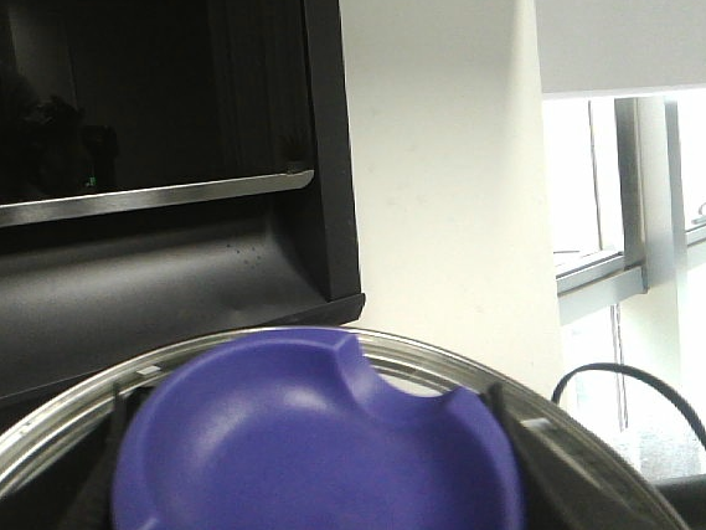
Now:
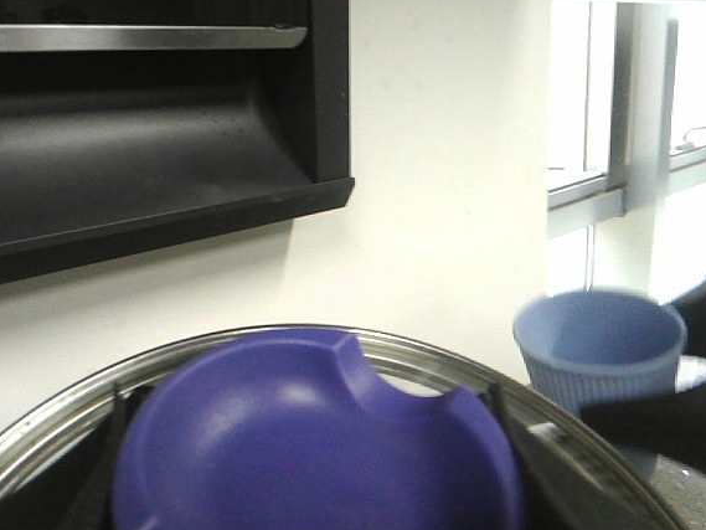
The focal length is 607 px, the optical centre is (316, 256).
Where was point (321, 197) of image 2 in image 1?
[336, 314]
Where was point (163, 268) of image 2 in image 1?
hidden
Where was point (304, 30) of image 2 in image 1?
[311, 172]
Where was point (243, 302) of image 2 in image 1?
hidden
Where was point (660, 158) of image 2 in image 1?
[675, 235]
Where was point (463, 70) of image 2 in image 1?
[462, 182]
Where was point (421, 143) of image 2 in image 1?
[427, 251]
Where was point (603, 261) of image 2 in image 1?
[631, 340]
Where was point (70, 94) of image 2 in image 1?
[112, 242]
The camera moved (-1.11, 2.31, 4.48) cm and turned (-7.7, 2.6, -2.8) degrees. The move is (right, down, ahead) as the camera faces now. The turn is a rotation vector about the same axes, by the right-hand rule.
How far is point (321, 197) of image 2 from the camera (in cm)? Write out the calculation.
Match in image 1: (336, 314)
Lens distortion: small
Without the rotation = (336, 314) rotated by (7.7, -2.6, 2.8) degrees = (308, 232)
Shift in y = 232 - 197 = 35 px
Pixels from centre = 232 - 256 = -24 px
Depth = (focal length * move down - pixels from centre * move ahead) / shift = (607 * 2.31 - (-24) * 4.48) / 35 = (1402.17 - (-107.52)) / 35 = 1509.69 / 35 = 43.1 cm
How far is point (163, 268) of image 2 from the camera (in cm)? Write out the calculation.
Match in image 1: hidden, so can't triangulate
Estimated depth ~ 44.2 cm
